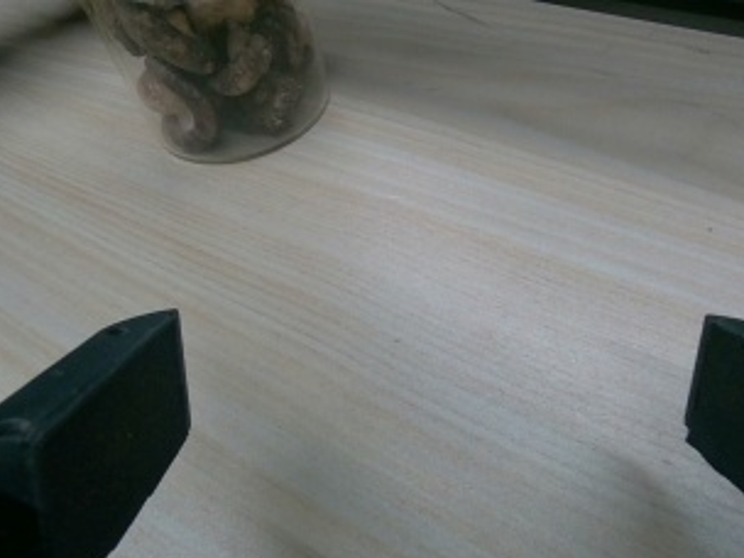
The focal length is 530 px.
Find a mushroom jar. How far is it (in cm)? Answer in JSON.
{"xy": [219, 59], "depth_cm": 15.3}
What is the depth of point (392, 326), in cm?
13.2
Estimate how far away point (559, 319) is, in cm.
12.9
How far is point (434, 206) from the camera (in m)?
0.156
